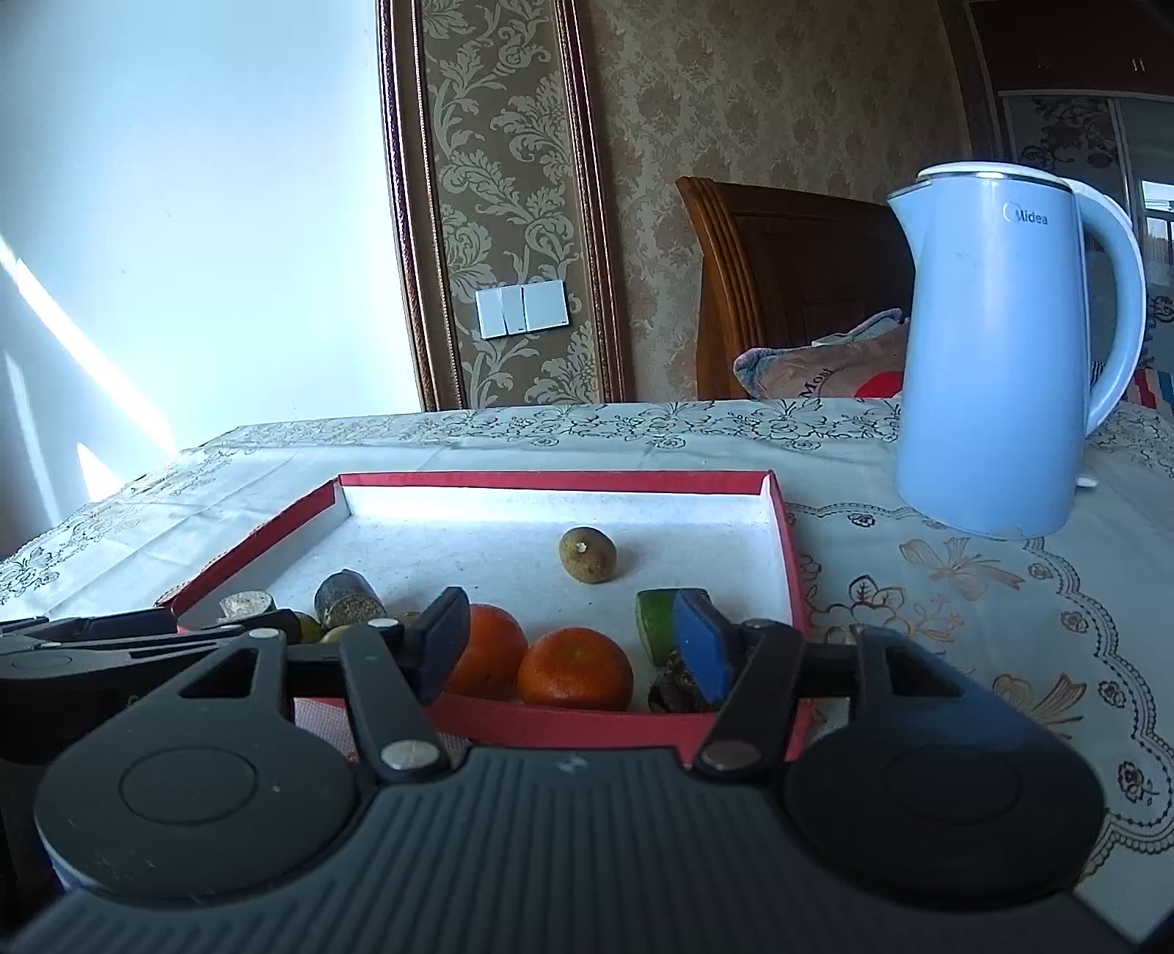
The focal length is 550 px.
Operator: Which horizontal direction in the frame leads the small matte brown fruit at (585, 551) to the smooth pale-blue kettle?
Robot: right
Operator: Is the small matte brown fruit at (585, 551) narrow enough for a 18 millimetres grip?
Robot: nope
